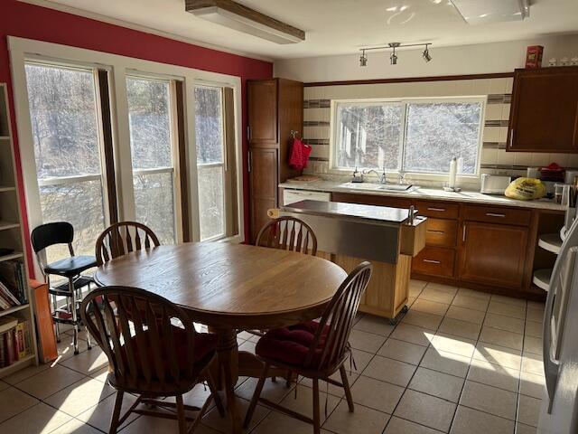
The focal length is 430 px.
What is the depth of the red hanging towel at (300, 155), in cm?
513.3
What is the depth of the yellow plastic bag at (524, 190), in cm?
387.3
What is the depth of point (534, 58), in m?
3.873
